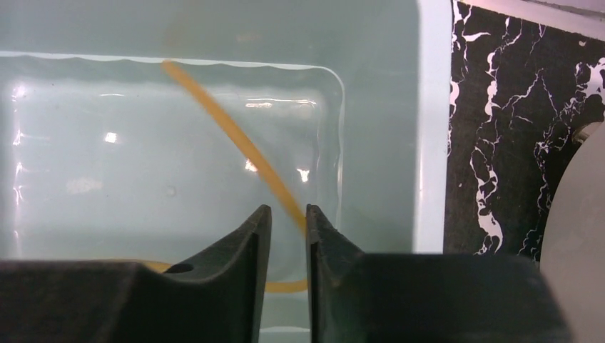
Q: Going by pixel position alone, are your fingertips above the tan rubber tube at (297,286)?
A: yes
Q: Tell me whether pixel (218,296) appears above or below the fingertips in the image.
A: below
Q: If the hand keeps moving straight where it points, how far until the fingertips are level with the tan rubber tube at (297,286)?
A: 9 mm
